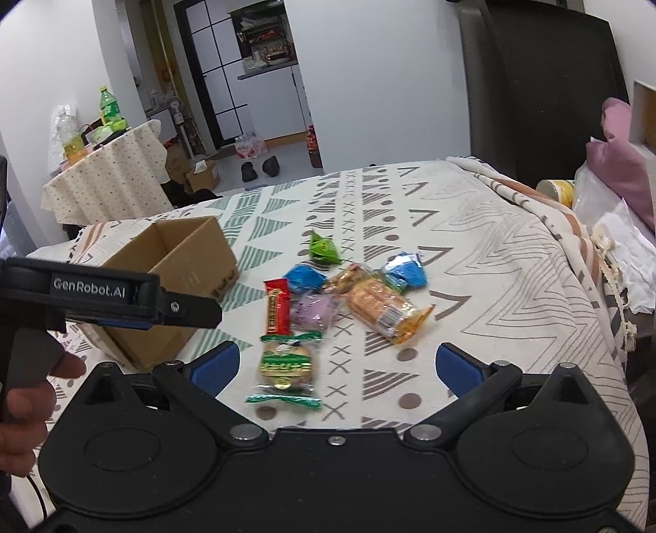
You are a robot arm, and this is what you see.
Does the point at (575, 310) or the point at (412, 263) sit farther from the camera? -> The point at (412, 263)
How far back from the point at (356, 297) is the point at (301, 104) along the optical axis, in millimetres? -> 2083mm
What's the distance to the point at (452, 327) from the camera position, in millimetres? -> 268mm
Estimate how far from the lens the point at (333, 322) is. Answer in millimetres. -> 313mm
